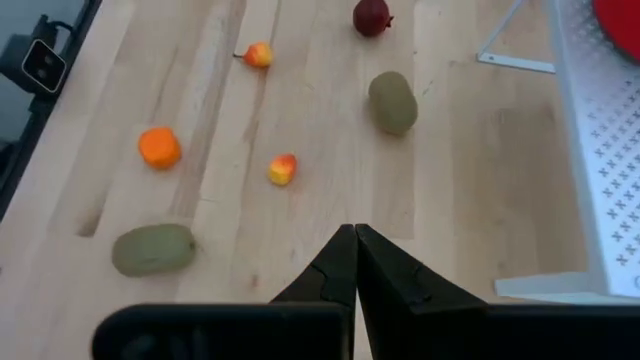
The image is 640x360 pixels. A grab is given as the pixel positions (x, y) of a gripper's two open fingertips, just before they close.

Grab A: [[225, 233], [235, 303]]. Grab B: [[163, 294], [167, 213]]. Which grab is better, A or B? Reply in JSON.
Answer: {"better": "B", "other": "misses"}

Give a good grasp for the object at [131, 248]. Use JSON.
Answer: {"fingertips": [[161, 219], [161, 288]]}

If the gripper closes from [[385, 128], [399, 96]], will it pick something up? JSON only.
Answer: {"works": false, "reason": "too_narrow"}

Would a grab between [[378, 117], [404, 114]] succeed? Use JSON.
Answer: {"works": false, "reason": "too_narrow"}

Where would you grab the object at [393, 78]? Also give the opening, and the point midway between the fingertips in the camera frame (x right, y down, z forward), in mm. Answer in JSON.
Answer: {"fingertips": [[357, 111], [419, 105]], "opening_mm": 79, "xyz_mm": [81, -88, 387]}

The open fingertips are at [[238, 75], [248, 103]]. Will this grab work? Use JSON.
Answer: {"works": false, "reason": "misses"}

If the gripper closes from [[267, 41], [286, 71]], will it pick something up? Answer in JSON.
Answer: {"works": false, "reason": "slips"}

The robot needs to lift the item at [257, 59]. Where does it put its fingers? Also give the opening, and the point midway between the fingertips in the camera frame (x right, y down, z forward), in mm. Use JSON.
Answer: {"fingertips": [[233, 66], [281, 53]], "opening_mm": 62, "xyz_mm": [-78, -152, 401]}

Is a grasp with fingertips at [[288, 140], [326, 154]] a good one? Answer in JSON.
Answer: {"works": false, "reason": "misses"}

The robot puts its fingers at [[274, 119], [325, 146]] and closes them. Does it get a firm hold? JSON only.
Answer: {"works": false, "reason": "misses"}

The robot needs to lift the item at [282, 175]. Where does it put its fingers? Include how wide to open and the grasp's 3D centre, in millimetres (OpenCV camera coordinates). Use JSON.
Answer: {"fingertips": [[264, 163], [303, 179]], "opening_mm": 47, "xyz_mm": [-40, -11, 355]}

